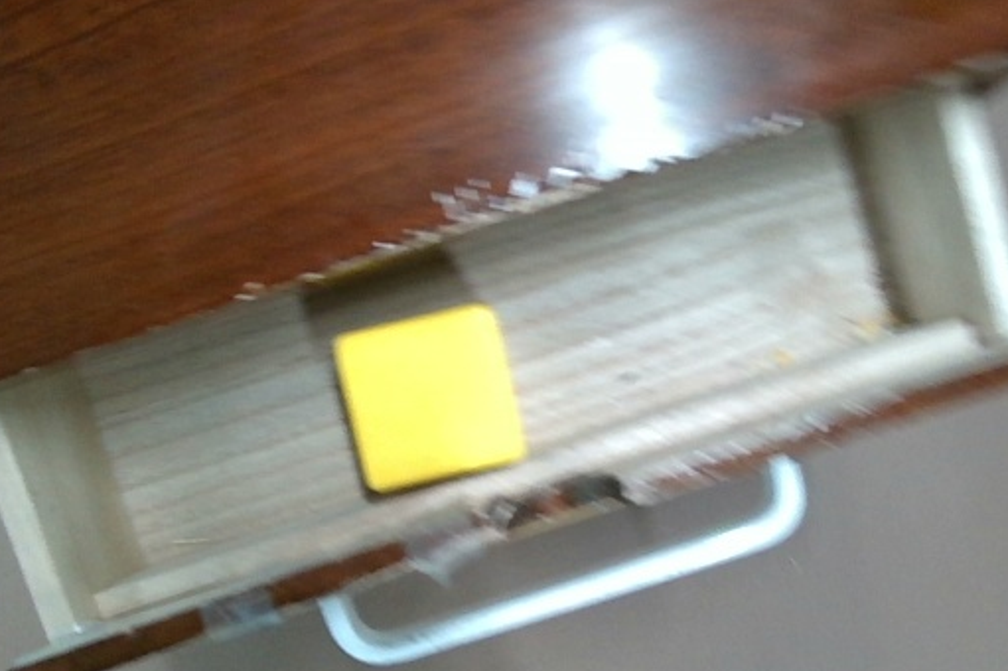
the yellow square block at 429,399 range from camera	23 centimetres.
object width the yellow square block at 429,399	5 centimetres.
